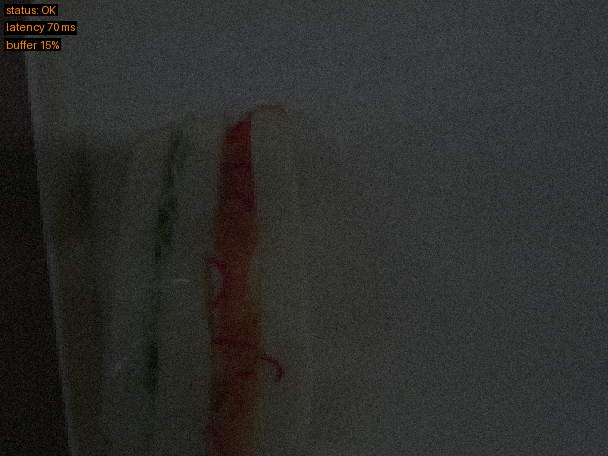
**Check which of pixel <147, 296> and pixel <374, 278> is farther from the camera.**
Pixel <374, 278>.

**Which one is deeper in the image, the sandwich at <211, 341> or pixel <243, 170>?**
Pixel <243, 170>.

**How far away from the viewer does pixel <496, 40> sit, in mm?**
179 millimeters.

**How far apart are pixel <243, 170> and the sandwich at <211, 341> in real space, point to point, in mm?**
49 millimeters.

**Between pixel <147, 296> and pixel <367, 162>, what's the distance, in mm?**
93 millimeters.

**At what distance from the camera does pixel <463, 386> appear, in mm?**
200 millimeters.

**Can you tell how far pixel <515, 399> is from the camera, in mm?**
203 millimeters.

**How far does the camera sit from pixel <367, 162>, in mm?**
183 millimeters.

